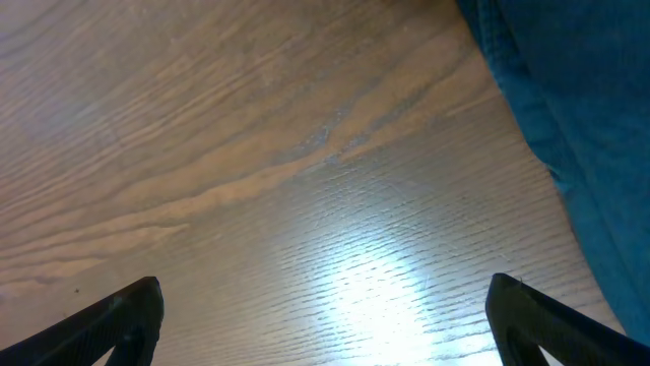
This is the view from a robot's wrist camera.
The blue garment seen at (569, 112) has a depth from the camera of 7.1 inches.
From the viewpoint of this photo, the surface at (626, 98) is 6.7 inches away.
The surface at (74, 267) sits 12.6 inches from the camera.
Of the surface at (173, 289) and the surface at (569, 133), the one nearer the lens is the surface at (569, 133).
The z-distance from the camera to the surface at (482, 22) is 7.2 inches.
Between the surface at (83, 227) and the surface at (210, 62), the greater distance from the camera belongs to the surface at (83, 227).
